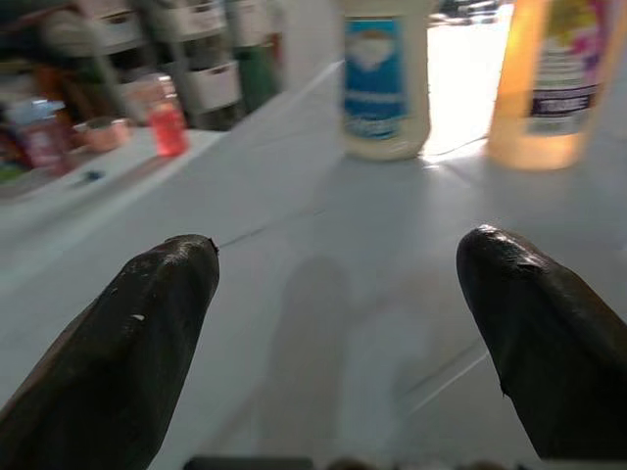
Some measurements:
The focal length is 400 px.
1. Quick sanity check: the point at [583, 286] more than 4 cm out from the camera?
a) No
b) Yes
b
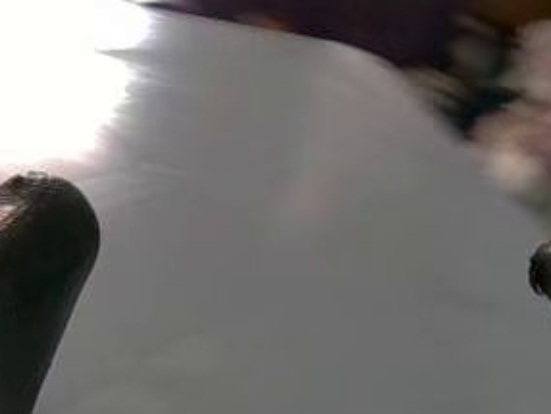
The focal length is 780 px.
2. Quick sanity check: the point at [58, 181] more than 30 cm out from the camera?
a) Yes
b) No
b
